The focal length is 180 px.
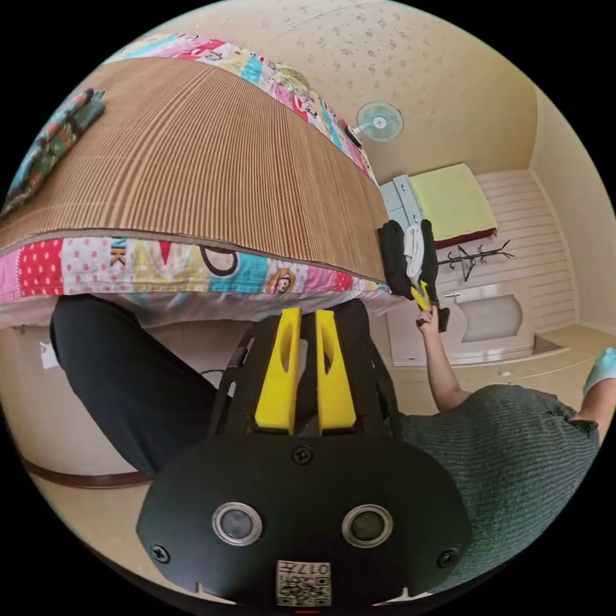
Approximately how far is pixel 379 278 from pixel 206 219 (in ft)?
2.427

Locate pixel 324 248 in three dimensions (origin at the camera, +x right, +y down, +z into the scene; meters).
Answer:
(0.037, -0.186, 0.490)

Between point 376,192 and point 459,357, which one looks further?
point 459,357

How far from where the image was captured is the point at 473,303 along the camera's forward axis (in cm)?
184.0

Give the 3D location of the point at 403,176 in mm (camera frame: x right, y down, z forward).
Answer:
(1197, -1782, 1762)

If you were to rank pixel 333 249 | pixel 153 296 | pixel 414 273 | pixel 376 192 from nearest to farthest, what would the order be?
pixel 153 296 → pixel 333 249 → pixel 414 273 → pixel 376 192

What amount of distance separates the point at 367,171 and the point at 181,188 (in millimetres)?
1400

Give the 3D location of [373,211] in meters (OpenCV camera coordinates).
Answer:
(0.362, -0.600, 0.925)

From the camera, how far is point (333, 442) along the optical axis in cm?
4.9

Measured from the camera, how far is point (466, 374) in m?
1.111

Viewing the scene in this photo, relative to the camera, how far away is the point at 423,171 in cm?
168.2

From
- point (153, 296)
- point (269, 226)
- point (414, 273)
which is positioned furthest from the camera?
point (414, 273)

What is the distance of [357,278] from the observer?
622mm

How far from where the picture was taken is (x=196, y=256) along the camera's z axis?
0.769 ft

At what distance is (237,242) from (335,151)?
0.925 metres

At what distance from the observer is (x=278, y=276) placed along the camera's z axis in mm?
370

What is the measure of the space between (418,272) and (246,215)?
77.6cm

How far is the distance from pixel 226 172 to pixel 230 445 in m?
0.432

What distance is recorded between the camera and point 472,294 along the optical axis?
1.808 meters

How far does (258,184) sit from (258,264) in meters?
0.210

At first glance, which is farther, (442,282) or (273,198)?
(442,282)

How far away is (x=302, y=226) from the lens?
0.438m

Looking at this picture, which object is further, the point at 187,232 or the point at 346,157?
the point at 346,157
